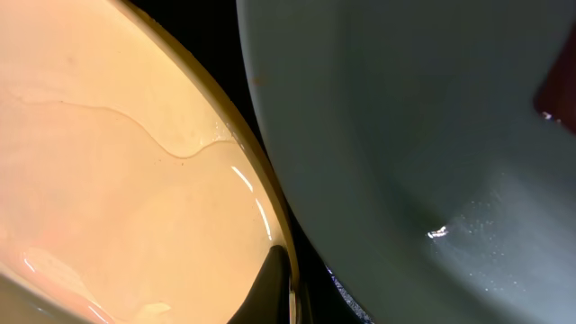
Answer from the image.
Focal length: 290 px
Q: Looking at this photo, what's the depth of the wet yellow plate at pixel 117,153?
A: 10.4 cm
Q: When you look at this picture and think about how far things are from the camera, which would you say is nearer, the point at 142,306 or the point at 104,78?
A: The point at 104,78
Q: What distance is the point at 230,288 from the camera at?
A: 11.3 cm
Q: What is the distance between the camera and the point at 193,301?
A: 12.1 cm
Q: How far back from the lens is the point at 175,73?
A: 8.7 cm
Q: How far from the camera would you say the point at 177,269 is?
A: 11.7 cm
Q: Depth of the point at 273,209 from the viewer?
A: 9.3 cm
